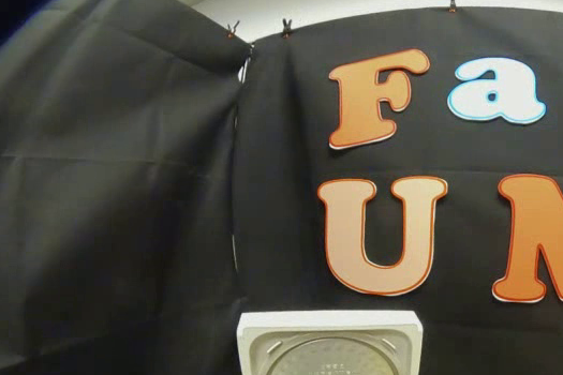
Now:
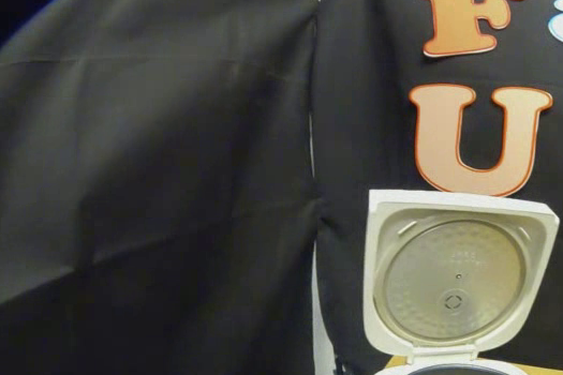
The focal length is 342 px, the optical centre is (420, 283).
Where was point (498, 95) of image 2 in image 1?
[396, 187]
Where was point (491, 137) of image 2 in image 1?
[393, 232]
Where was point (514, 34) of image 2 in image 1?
[413, 115]
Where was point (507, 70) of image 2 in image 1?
[407, 156]
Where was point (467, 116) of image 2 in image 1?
[369, 211]
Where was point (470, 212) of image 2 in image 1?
[329, 331]
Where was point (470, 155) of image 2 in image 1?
[375, 252]
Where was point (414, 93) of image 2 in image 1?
[322, 190]
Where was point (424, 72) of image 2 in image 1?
[331, 165]
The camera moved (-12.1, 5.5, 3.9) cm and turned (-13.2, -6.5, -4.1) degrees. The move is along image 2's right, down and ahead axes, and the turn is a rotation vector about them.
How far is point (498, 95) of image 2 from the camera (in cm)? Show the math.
Match in image 1: (396, 187)
Lens distortion: too large to triangulate
Depth by eye ≈ 64.6 cm
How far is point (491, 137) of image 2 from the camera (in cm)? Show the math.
Match in image 1: (393, 232)
Lens distortion: too large to triangulate
Depth by eye ≈ 69.5 cm
